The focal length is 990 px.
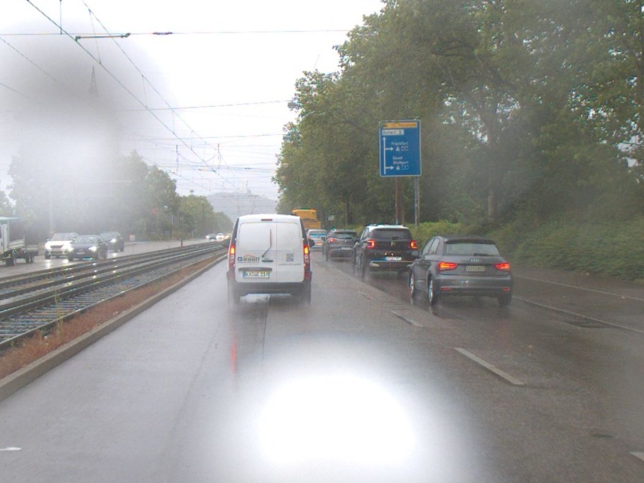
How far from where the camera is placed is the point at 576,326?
16210 millimetres

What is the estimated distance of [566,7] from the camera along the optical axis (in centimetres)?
3065

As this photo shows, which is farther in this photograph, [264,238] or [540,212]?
[540,212]

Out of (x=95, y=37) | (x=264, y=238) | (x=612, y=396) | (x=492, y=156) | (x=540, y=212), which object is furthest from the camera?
(x=492, y=156)

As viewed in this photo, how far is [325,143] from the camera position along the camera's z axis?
246 feet

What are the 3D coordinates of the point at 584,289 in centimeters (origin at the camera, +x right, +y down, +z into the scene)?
(618, 107, 2373)

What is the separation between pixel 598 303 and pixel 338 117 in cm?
5432

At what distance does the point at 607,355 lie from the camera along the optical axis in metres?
12.9

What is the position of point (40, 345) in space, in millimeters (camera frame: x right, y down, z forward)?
(-3900, 1366, 13531)

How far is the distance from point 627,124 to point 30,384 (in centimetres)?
2685

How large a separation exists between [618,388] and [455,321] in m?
9.58

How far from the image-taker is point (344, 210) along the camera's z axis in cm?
6391

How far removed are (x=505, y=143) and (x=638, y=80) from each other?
17522mm

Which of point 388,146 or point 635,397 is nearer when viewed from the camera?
point 635,397

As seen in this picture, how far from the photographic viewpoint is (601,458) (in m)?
6.97

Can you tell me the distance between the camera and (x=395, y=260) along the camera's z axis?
3025 cm

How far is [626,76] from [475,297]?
10.6m

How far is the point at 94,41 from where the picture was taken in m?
21.3

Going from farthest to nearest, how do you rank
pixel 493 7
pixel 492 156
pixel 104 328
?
pixel 492 156, pixel 493 7, pixel 104 328

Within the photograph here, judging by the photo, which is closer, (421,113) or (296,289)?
(296,289)

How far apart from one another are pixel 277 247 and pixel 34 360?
8289 mm

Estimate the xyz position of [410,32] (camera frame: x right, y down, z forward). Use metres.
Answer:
(3.22, -7.29, 36.29)

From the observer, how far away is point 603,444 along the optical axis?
7.48 metres
